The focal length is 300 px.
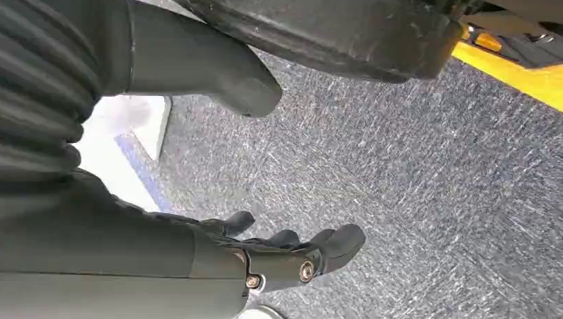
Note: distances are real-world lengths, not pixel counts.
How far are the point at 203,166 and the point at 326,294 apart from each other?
63.5cm

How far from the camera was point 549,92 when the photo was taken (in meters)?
0.504

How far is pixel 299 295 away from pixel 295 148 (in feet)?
1.433

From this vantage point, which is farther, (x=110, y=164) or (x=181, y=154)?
(x=110, y=164)

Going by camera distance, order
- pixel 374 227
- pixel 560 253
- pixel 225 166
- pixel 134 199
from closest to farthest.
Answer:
pixel 560 253 < pixel 374 227 < pixel 225 166 < pixel 134 199

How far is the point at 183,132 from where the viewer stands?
121.7 cm

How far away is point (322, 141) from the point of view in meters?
0.785

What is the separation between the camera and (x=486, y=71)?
1.823 ft

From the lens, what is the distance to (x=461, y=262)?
0.598 m

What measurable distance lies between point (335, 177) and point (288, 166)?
159 millimetres

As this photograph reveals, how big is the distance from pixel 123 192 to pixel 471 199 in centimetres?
167.8

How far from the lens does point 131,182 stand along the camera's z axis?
1594mm

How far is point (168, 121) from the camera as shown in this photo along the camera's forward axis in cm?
128.0

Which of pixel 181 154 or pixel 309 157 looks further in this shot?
pixel 181 154

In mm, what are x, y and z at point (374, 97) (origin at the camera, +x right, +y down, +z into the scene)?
(213, -144, 683)

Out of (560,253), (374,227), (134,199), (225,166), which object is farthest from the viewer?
(134,199)

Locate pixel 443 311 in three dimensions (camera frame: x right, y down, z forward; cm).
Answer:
(34.8, 32.8, 62.9)

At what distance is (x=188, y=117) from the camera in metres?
1.182

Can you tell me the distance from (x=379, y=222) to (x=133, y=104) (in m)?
1.151

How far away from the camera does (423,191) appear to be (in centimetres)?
63.3

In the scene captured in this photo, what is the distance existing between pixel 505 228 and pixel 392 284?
0.271 m

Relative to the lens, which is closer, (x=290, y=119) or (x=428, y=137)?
(x=428, y=137)

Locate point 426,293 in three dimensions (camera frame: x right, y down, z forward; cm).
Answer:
(32.1, 29.7, 64.7)
